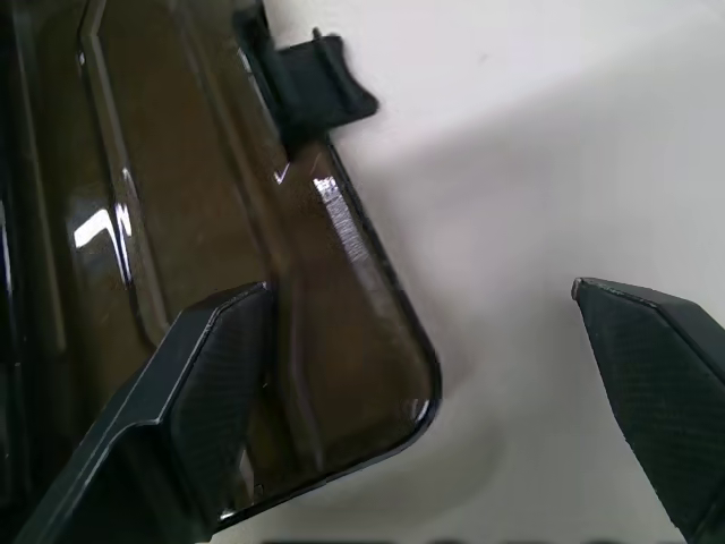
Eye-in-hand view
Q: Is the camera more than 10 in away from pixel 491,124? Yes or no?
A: No
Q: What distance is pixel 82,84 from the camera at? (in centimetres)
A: Its depth is about 12.9 cm.
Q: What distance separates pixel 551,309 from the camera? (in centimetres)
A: The camera is 10.3 cm from pixel 551,309.
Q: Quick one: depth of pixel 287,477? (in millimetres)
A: About 87 mm.
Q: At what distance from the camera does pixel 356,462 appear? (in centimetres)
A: It's about 8.8 cm away.
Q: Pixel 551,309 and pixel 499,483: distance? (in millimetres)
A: Approximately 40 mm.
